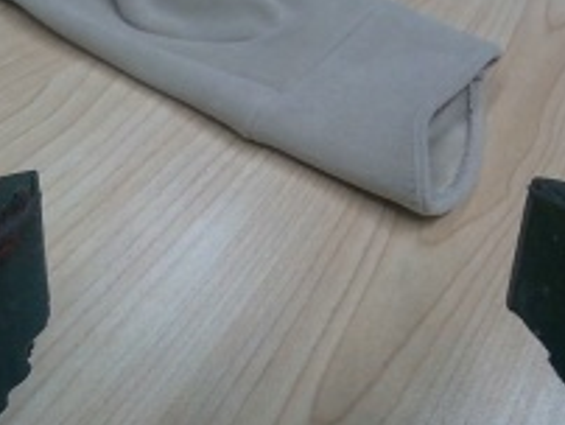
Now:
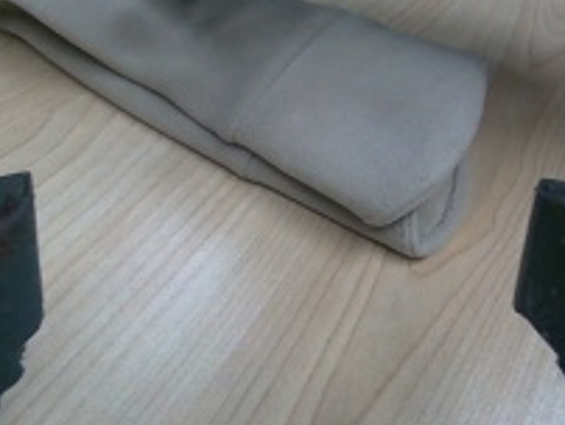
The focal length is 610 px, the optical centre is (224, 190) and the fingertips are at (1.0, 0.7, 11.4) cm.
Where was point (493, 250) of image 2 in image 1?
[507, 218]
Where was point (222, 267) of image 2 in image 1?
[224, 234]
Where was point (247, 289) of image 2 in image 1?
[250, 257]
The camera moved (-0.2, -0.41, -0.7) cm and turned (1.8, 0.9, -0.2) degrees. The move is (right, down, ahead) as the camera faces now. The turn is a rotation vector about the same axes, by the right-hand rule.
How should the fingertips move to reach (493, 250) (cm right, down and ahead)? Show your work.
Same point in image 1: (507, 218)
Lens distortion: small
With the camera's turn undone = (507, 218) rotated by (-1.8, -0.9, 0.2) degrees = (496, 238)
Disparity in y = 238 - 250 = -12 px
Pixels from centre = 238 - 190 = 48 px
Depth = (focal length * move down - pixels from centre * move ahead) / disparity = (610 * (-0.41) - 48 * (-0.7)) / (-12) = (-250.1 - (-33.6)) / (-12) = -216.5 / (-12) = 18.0 cm
Right of the camera = (x - centre x) * depth / focal length = (493 - 224) * 18.0 / 610 = 7.9 cm
Down from the camera = (y - centre y) * depth / focal length = (250 - 190) * 18.0 / 610 = 1.8 cm
From the fingertips = (right, down, depth) - fingertips = (7.9, 1.8, 18.0) - (1.0, 0.7, 11.4) = (6.9, 1.1, 6.6) cm
Between the fingers? no
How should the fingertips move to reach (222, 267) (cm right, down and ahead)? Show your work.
Same point in image 1: (224, 234)
Lens distortion: small, but the parallax is too slight for a reliable depth
Depth: about 16.7 cm
Right of the camera = (x - centre x) * depth / focal length = (222 - 224) * 16.7 / 610 = -0.1 cm
Down from the camera = (y - centre y) * depth / focal length = (267 - 190) * 16.7 / 610 = 2.1 cm
From the fingertips = (right, down, depth) - fingertips = (-0.1, 2.1, 16.7) - (1.0, 0.7, 11.4) = (-1.1, 1.4, 5.3) cm
Between the fingers? no
